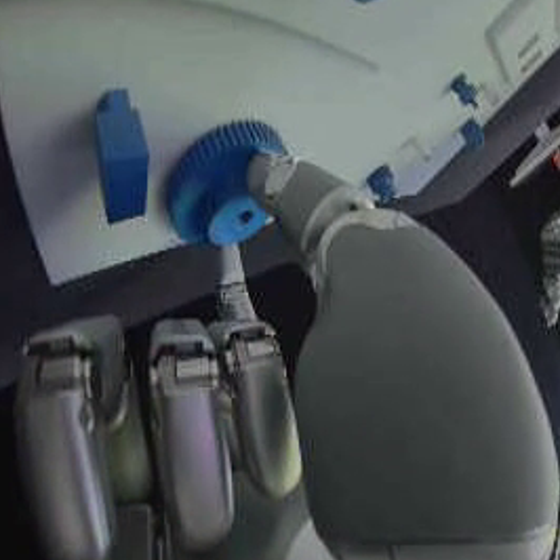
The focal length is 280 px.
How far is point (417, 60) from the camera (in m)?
0.13
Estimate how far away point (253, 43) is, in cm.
8.0
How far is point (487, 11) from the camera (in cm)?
11.2
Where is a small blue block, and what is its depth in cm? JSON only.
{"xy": [123, 156], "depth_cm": 5.8}
